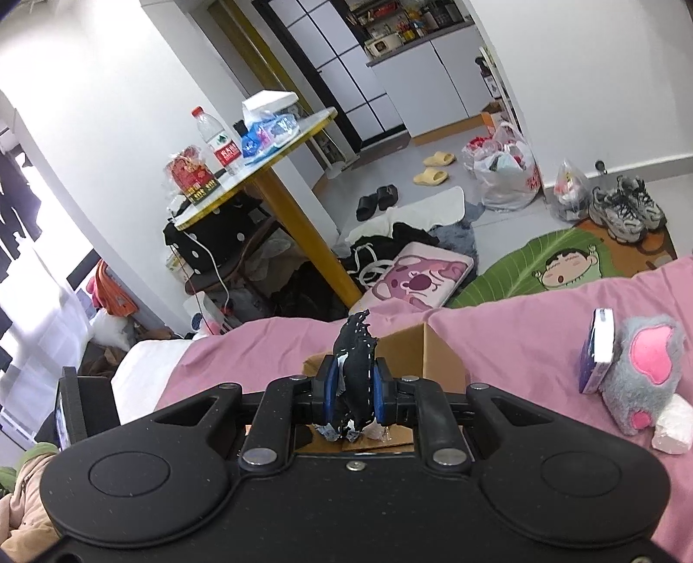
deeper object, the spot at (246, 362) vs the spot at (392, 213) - the spot at (392, 213)
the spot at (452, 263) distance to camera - 1.05 meters
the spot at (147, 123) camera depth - 1.14 meters
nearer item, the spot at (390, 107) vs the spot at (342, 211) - the spot at (342, 211)
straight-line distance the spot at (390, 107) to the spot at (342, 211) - 1.24 meters
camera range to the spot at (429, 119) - 2.10 meters
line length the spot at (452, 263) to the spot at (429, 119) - 1.57 meters
